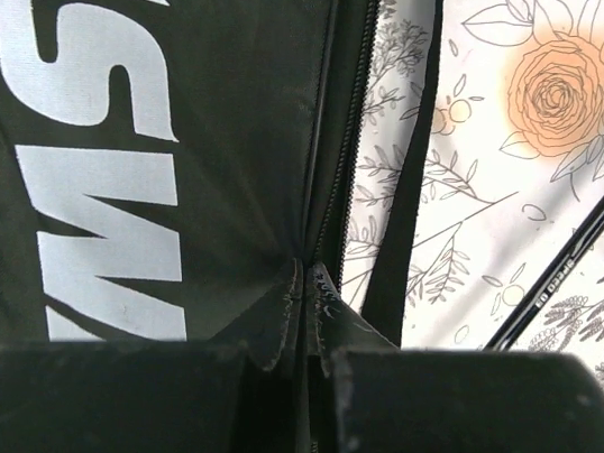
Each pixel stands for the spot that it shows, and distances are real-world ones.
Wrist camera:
(1) What's the as-the-crow-flies distance from the spot at pixel <122, 58> to the spot at pixel <14, 137>?
Solution: Approximately 1.8 in
(2) Need to know the nearer one: the spot at pixel <184, 228> or the spot at pixel <298, 302>.
Solution: The spot at pixel <298, 302>
(3) Estimate the camera's range to the spot at pixel <115, 36>.
Solution: Approximately 5.5 in
(4) Are the camera and the spot at pixel <14, 137> separated by more than 2.8 in?
Solution: Yes
(5) Report the depth value at the spot at pixel <290, 221>.
Solution: Approximately 5.9 in
(6) Estimate the distance from the camera to the spot at pixel <122, 58>.
Solution: Approximately 5.6 in
(7) Distance, the spot at pixel <290, 221> to the spot at pixel <184, 228>?
Solution: Approximately 1.5 in
